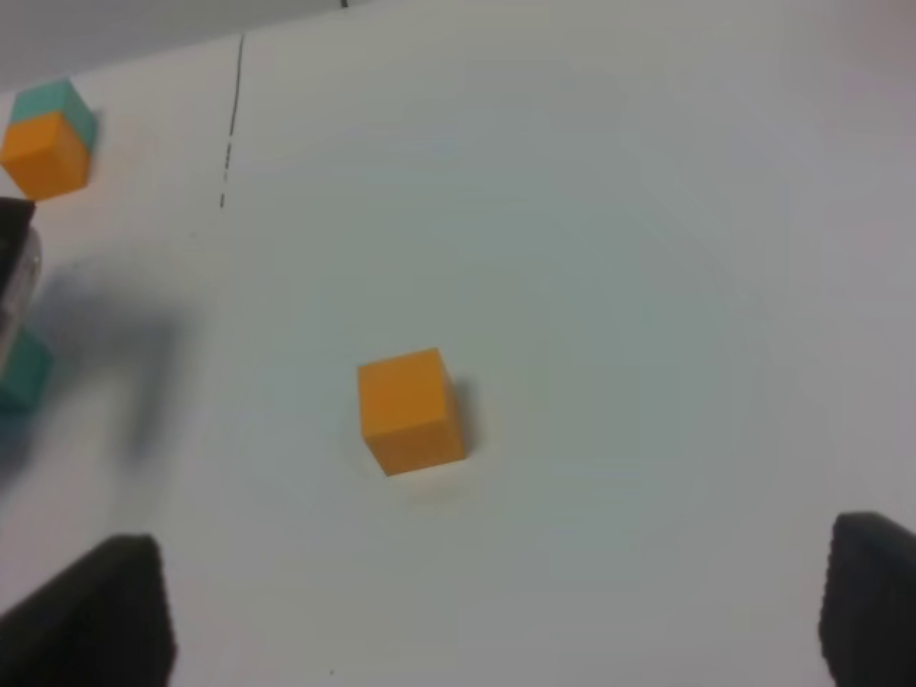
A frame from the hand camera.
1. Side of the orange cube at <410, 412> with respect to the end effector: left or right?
left
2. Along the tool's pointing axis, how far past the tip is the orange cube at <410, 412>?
approximately 0.242 m
